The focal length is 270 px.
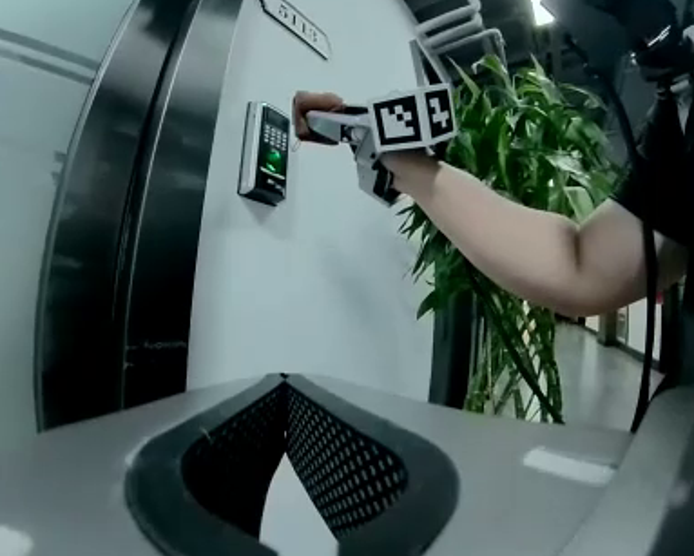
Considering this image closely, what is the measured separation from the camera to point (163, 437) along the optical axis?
0.187 ft

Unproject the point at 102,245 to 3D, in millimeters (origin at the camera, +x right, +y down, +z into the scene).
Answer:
(-310, -35, 261)

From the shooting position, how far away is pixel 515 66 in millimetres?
2085

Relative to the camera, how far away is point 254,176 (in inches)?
15.87

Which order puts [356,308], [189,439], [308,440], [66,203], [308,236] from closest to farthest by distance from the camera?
[189,439]
[308,440]
[66,203]
[308,236]
[356,308]

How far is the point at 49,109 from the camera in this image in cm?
19.1

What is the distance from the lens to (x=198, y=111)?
1.015 feet

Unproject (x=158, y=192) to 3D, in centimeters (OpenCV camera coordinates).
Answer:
(-22.9, -10.3, 27.3)

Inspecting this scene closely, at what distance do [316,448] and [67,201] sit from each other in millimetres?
390

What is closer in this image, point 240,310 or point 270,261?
point 240,310

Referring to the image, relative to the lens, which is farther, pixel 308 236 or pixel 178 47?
pixel 308 236

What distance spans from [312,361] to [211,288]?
0.28 m

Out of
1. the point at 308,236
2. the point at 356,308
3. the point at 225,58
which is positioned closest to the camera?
the point at 225,58

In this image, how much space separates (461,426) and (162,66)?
0.56 metres

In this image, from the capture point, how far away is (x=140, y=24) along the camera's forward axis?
25.7cm

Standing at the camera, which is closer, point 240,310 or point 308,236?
point 240,310

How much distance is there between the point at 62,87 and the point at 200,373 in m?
0.48

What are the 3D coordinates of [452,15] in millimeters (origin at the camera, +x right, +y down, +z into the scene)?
(855, -1798, 1433)

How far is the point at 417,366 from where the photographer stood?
1.06 metres

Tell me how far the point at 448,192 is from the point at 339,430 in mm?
317

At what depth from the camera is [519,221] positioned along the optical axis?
0.30 metres

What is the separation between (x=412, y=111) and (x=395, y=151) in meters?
0.06

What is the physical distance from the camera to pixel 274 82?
47.7cm
